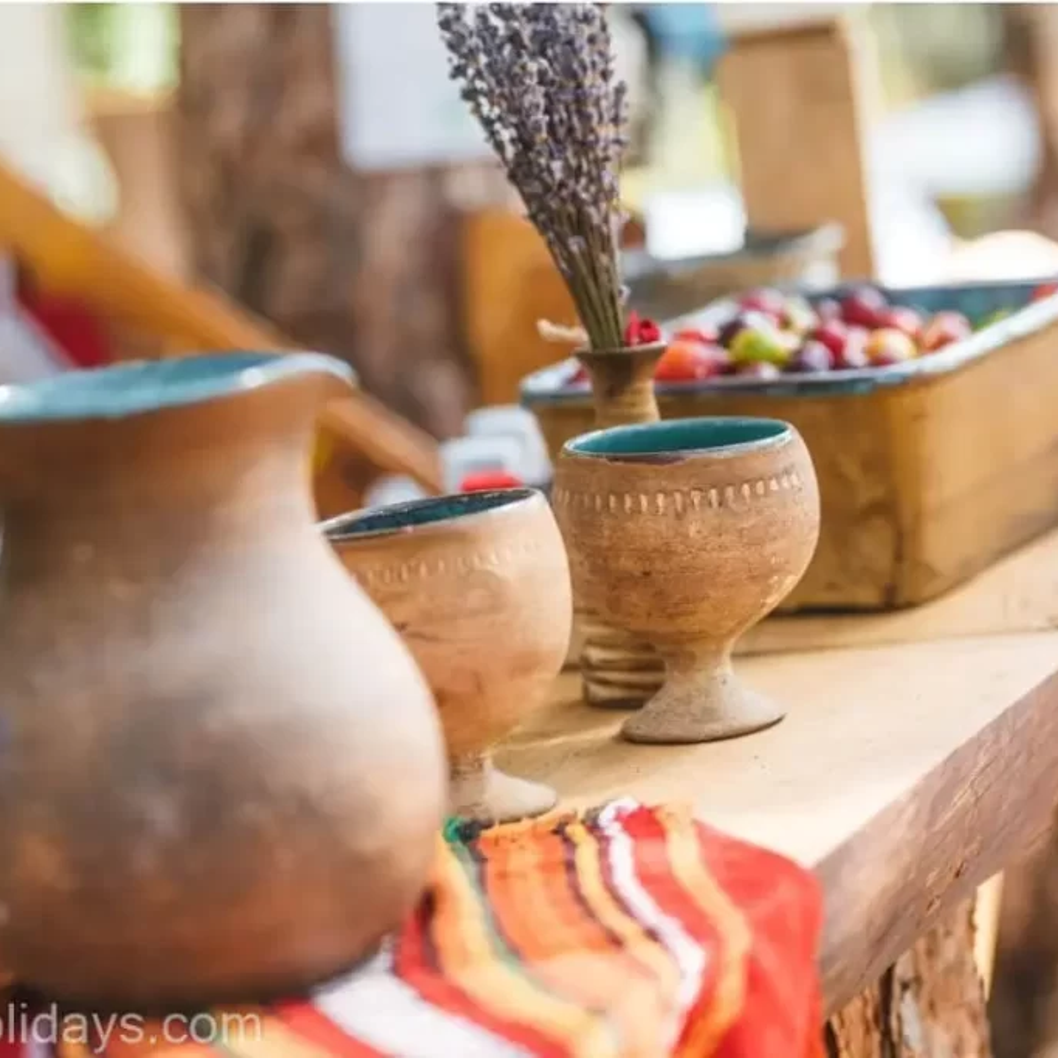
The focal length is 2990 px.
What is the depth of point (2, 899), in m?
1.031
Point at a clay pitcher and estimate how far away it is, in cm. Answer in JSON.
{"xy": [149, 687], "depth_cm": 102.2}
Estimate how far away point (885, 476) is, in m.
1.519
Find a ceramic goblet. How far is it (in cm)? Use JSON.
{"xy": [473, 621], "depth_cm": 116.1}
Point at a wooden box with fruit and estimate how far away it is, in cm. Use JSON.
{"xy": [902, 417], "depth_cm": 150.7}
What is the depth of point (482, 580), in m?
1.156
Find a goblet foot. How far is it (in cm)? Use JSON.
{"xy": [700, 707], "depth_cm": 129.1}
